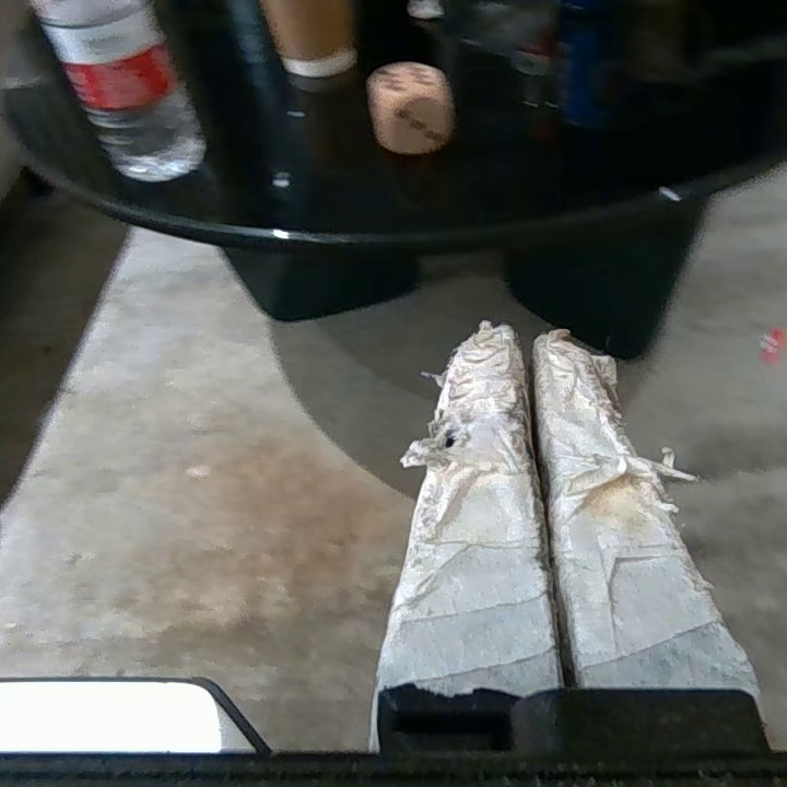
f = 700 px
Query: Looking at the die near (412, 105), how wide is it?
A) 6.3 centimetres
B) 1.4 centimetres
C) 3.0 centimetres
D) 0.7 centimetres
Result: A
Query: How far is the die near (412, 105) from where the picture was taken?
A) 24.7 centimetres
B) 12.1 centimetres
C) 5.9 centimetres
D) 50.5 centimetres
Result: D
